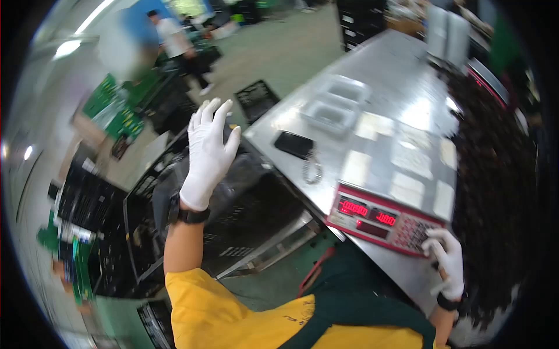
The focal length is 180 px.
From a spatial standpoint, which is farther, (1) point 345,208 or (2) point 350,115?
(2) point 350,115

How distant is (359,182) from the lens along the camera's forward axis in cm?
35.4

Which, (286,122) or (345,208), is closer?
(345,208)

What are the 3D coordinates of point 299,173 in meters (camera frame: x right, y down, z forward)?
(0.066, 0.008, 0.520)

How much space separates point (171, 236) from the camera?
0.262 m

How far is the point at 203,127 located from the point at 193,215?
148mm

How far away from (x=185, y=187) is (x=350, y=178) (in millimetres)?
324

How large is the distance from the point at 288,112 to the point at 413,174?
0.467 metres

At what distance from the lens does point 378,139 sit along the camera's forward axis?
37.5 cm

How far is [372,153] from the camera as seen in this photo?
1.200 feet

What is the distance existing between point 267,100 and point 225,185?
1.640 m

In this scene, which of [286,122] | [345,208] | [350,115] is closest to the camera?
[345,208]

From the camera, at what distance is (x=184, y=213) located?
261mm

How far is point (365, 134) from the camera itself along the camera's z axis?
0.391 m

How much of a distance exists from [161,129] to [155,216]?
5.595ft

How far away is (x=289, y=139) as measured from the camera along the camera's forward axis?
1.916 ft

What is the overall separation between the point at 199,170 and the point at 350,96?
0.552 metres

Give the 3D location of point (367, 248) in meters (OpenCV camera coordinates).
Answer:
(0.220, 0.189, 0.364)

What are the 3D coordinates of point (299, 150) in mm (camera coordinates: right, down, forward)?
(70, -64, 556)

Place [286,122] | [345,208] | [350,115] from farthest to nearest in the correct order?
1. [286,122]
2. [350,115]
3. [345,208]

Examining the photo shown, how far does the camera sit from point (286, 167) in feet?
1.781

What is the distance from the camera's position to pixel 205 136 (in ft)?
0.889
